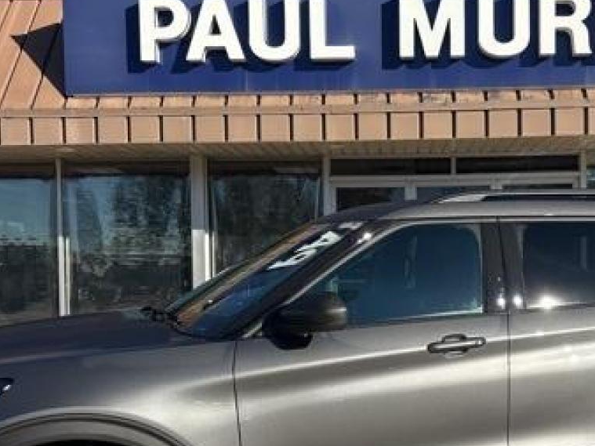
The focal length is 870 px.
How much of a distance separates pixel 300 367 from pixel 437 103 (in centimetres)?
519

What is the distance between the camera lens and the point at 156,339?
366 centimetres

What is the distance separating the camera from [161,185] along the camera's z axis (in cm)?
983

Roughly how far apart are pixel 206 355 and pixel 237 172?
6411 mm

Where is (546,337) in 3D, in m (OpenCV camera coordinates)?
(1.11, 0.51, 3.76)

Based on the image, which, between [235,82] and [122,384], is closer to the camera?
[122,384]

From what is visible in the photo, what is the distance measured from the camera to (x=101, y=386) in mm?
3362

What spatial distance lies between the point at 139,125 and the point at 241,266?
4323 millimetres

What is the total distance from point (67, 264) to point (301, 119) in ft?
11.0

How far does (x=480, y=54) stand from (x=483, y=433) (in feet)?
18.2

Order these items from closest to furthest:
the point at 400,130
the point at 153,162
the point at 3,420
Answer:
the point at 3,420 → the point at 400,130 → the point at 153,162

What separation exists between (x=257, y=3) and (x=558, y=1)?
2.92m

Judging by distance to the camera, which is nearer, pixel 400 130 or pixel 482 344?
pixel 482 344

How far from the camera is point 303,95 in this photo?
863cm

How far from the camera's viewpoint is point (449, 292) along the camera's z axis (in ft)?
12.5

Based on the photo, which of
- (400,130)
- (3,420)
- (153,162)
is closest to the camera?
(3,420)

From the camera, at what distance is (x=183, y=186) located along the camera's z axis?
9.79 metres

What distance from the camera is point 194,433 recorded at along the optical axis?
337 centimetres

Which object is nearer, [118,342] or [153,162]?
[118,342]

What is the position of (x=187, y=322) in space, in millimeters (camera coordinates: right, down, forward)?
(-488, 446, 3900)

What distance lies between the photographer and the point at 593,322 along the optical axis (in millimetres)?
3835

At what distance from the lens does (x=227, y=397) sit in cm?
343

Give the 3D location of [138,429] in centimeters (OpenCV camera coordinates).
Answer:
(-61, 79, 333)
